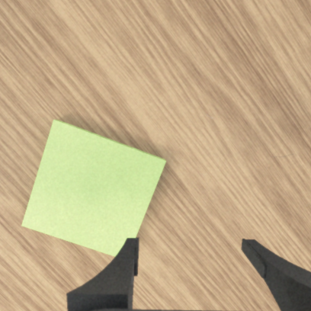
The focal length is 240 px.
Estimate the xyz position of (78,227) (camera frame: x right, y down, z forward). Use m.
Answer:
(-0.055, 0.052, 0.167)

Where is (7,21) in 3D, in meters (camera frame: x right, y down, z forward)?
(-0.094, -0.085, 0.149)

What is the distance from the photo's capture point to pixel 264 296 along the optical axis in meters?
0.20

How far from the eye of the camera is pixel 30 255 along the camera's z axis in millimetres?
175

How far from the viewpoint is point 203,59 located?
0.16 metres

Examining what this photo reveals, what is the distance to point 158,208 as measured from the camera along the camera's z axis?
177mm

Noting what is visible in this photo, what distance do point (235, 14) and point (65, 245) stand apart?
0.20 meters

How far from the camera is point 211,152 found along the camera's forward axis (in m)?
0.17

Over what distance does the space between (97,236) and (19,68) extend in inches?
4.97

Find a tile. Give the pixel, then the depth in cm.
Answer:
(91,189), 16.4 cm

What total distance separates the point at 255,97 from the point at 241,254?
0.383ft

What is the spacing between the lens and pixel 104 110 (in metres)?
0.16

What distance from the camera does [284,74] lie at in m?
0.17

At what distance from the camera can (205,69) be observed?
6.44 inches
